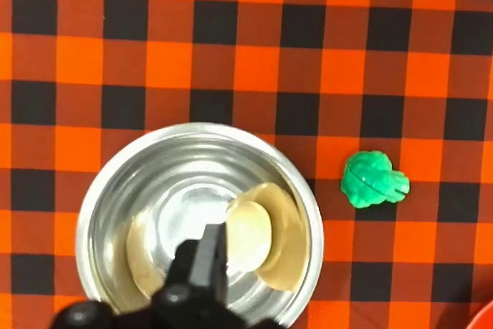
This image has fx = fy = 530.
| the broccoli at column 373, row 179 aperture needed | 60 mm |
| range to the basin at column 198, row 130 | 430 mm |
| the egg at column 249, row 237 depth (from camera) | 468 mm |
